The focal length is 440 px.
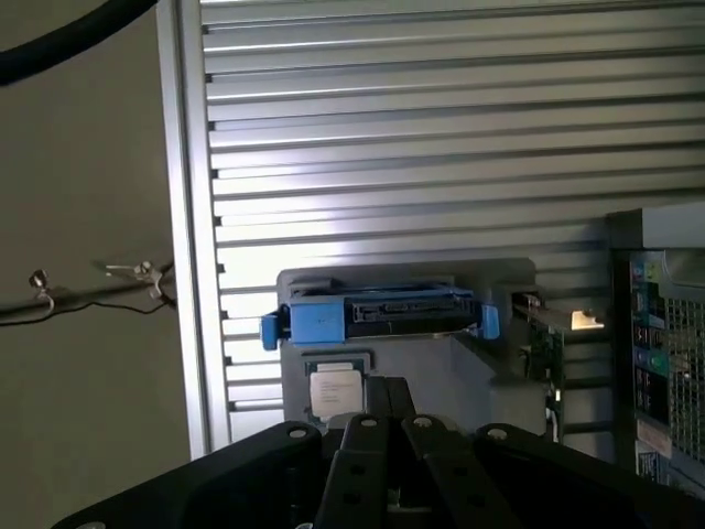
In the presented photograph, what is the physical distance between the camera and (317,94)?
36.6 cm

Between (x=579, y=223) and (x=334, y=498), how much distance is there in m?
0.36

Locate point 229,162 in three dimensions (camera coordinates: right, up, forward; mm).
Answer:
(-104, 91, 369)

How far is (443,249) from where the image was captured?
37.1 cm

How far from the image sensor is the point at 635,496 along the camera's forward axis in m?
0.08

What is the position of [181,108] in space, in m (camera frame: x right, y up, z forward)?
(-0.146, 0.137, 0.367)

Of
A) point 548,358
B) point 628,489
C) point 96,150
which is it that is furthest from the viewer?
point 96,150

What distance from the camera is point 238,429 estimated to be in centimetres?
37.6

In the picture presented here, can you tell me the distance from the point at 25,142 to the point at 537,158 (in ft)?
4.55

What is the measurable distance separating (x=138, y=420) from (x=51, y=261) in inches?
20.31

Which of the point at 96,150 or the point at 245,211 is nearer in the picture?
the point at 245,211

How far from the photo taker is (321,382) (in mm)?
351

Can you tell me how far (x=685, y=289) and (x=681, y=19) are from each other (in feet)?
0.78

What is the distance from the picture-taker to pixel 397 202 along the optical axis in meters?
0.37

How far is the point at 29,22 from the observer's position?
3.992 feet

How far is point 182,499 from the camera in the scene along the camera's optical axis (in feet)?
0.26

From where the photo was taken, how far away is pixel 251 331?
14.69 inches

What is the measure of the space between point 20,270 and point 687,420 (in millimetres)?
1508

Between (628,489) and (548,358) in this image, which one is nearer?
(628,489)

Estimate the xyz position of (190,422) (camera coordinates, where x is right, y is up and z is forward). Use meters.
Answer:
(-0.141, -0.133, 0.374)

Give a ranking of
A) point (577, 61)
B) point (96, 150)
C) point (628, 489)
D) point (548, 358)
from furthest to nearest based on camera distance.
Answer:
point (96, 150) > point (577, 61) > point (548, 358) > point (628, 489)

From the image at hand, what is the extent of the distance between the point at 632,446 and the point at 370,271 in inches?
10.43

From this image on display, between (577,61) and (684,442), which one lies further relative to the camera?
(577,61)
